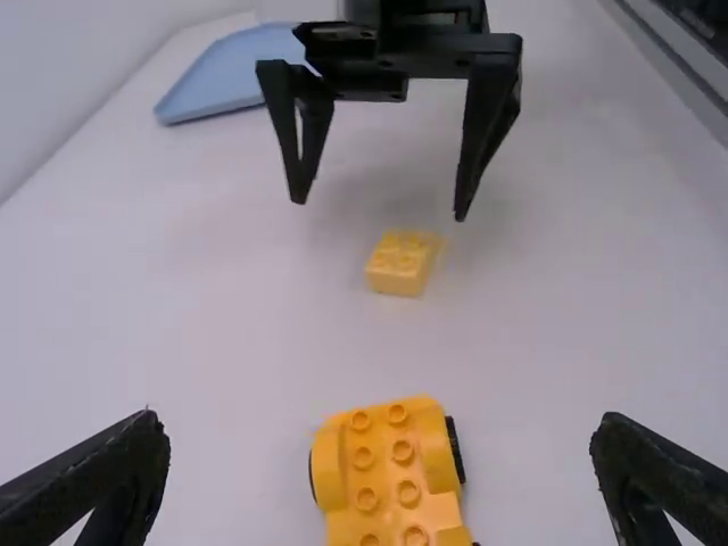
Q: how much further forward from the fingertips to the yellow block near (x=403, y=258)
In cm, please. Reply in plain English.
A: Approx. 16.0 cm.
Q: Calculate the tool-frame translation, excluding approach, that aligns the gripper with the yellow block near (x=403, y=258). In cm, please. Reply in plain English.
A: Aligning the claw with the yellow block near (x=403, y=258) in the end effector's frame takes 1.6 cm right and 2.9 cm down.
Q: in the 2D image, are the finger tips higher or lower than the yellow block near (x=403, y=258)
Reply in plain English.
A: The finger tips are lower in the 2D image.
